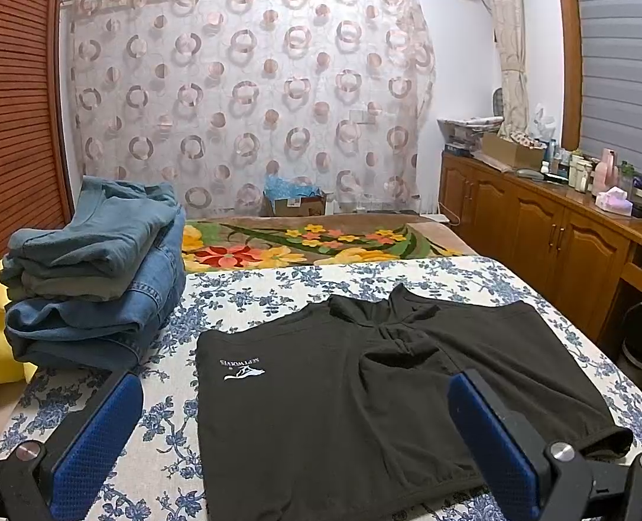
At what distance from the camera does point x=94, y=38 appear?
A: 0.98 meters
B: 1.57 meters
B
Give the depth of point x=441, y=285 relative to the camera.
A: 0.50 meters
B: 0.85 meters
A
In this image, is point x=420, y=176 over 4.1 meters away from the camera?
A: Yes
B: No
B
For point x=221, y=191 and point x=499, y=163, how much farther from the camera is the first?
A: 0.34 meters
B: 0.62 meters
A
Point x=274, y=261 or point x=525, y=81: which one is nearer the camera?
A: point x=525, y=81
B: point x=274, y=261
B
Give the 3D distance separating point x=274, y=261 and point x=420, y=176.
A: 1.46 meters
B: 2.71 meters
A
